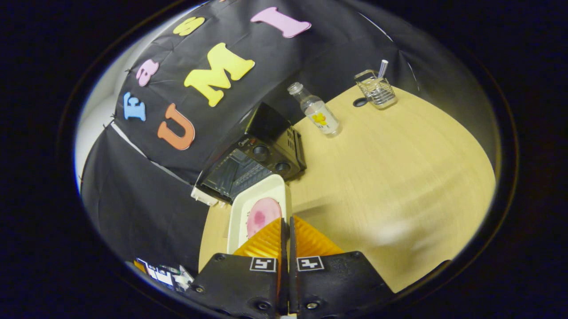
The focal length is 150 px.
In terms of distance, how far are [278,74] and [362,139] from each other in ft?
1.686

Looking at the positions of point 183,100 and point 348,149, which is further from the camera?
point 183,100

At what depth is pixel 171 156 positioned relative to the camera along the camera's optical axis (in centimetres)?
80.6

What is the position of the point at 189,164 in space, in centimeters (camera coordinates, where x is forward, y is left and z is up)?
(87.1, 69.5, -1.4)

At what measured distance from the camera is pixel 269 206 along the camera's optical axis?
0.603ft

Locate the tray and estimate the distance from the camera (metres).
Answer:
(248,199), 0.244 metres

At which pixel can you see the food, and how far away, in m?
(262, 214), 0.183 m

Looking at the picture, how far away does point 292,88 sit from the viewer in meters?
0.317

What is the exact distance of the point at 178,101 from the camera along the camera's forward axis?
0.586 m

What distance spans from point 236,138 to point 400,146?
0.354m

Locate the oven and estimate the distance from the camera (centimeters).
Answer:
(253, 155), 32.6 centimeters

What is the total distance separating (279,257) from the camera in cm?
7.5

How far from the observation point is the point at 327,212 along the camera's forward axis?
25.3 cm

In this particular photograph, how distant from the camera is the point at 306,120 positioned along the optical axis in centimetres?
56.3

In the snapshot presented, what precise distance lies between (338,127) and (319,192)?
210 millimetres

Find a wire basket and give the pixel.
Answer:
(377, 91)

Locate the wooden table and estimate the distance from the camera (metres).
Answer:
(390, 168), 0.211 metres

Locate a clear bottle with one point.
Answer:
(317, 110)

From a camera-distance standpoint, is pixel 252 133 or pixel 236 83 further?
pixel 236 83

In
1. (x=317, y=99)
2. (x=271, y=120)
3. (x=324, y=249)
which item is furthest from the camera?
(x=271, y=120)

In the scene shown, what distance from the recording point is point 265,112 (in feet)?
1.329

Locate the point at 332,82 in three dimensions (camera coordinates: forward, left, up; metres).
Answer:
(0.558, -0.227, 0.435)

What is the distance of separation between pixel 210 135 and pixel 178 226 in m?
0.983
